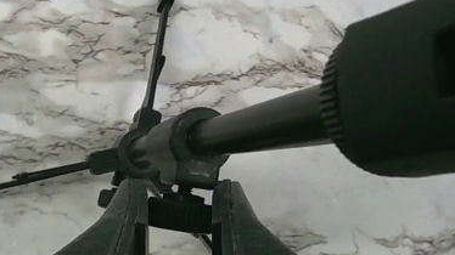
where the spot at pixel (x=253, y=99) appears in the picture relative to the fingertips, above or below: Above.
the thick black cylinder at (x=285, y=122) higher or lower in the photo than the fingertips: Higher.
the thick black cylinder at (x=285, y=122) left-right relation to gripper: Right.
